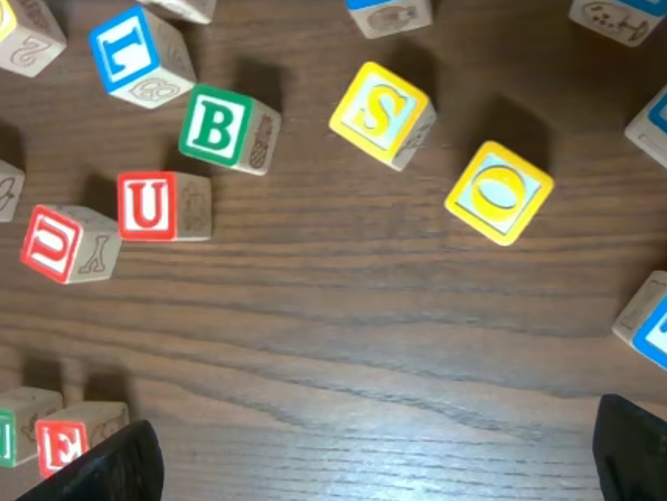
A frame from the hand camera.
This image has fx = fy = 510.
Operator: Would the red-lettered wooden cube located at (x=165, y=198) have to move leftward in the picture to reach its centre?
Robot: No
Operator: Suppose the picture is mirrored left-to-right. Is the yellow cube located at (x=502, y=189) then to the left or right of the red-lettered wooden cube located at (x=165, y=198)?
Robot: Left
